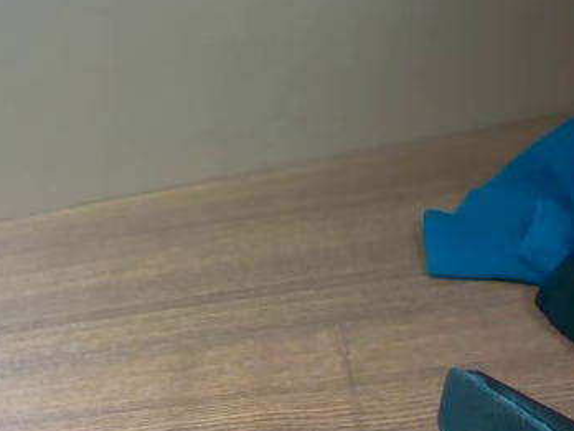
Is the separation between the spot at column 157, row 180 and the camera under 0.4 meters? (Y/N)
N.
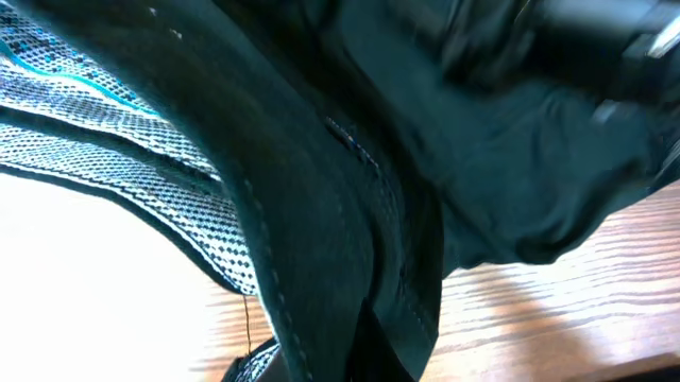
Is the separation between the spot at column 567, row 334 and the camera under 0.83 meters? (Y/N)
Y.
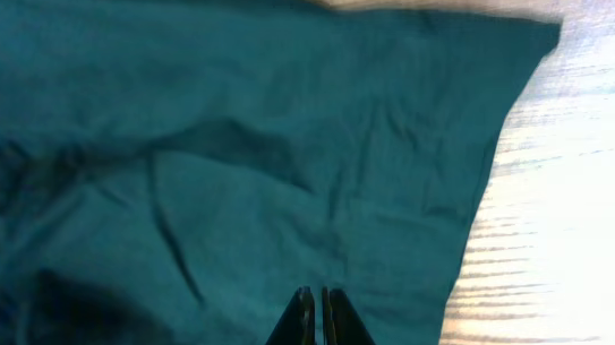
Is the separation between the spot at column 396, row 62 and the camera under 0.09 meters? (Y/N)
N.
